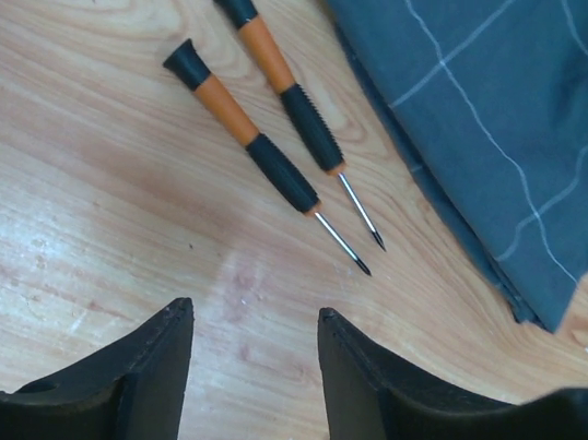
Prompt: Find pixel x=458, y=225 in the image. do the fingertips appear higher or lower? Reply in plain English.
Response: The fingertips are lower in the image.

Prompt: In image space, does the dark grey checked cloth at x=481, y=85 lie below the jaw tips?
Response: No.

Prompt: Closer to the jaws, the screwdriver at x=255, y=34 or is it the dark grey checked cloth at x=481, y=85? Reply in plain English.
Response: Of the screwdriver at x=255, y=34 and the dark grey checked cloth, the one closer to the gripper's fingertips is the screwdriver.

